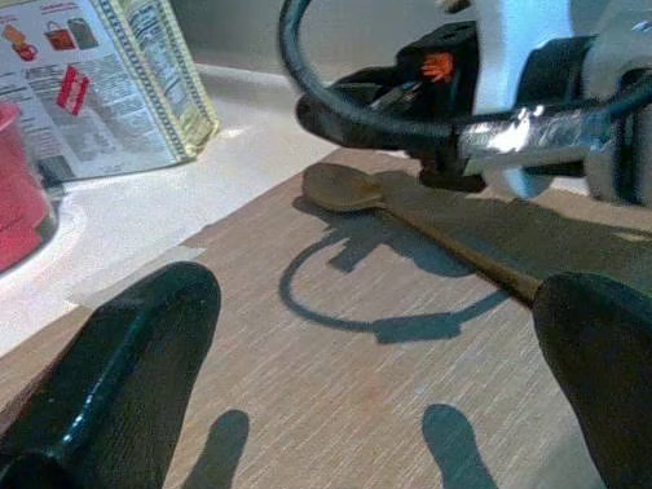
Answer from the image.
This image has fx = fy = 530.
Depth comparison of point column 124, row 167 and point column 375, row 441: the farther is point column 124, row 167.
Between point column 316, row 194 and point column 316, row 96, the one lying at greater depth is point column 316, row 194.
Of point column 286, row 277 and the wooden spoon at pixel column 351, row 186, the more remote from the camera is the wooden spoon at pixel column 351, row 186.
